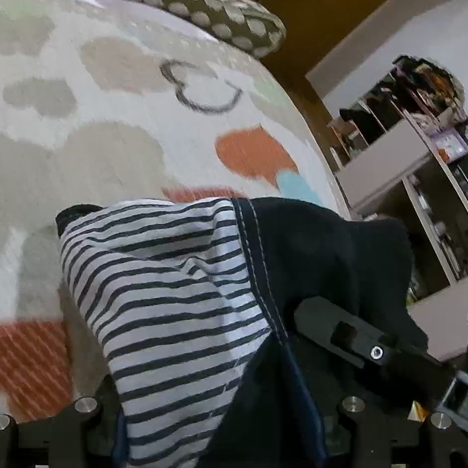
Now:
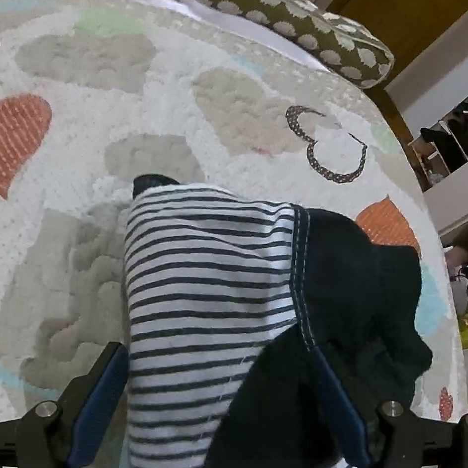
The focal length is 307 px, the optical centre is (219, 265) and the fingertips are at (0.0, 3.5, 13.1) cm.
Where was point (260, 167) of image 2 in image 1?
[129, 101]
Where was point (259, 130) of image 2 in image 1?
[132, 77]
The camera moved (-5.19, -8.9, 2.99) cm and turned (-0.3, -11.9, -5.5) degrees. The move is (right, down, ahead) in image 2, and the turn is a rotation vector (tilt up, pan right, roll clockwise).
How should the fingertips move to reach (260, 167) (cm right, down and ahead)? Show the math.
In image 1: (129, 101)
Lens distortion: too large to triangulate
Depth by eye ≈ 23.8 cm
Right of the camera ≈ 3.4 cm
Down from the camera ≈ -7.9 cm
From the fingertips = (right, down, depth) - fingertips = (3.4, -7.9, 23.8) - (0.0, 3.5, 13.1) = (3.4, -11.4, 10.7) cm
Would the fingertips close on that exact spot? no
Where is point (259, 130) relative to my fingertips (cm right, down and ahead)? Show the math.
In image 1: (132, 77)
Lens distortion: too large to triangulate
Depth by eye ≈ 25.9 cm
Right of the camera ≈ 3.6 cm
Down from the camera ≈ -12.3 cm
From the fingertips = (right, down, depth) - fingertips = (3.6, -12.3, 25.9) - (0.0, 3.5, 13.1) = (3.6, -15.8, 12.8) cm
Would the fingertips close on that exact spot? no
